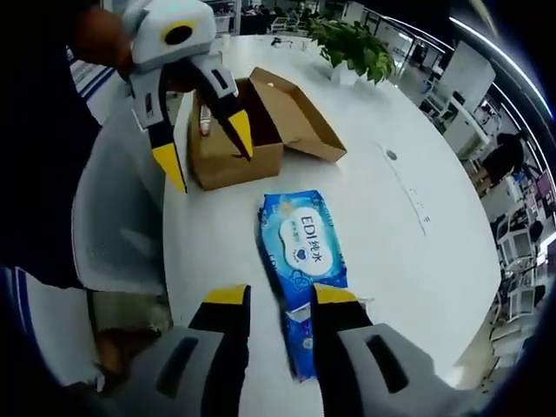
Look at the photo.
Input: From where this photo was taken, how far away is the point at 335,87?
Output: roughly 62.4 centimetres
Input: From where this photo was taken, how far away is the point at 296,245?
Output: roughly 27.1 centimetres
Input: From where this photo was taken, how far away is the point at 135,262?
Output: roughly 21.6 centimetres
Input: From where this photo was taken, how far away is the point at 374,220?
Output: roughly 34.8 centimetres
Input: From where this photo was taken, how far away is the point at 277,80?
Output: roughly 45.1 centimetres
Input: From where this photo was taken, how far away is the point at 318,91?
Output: roughly 57.8 centimetres
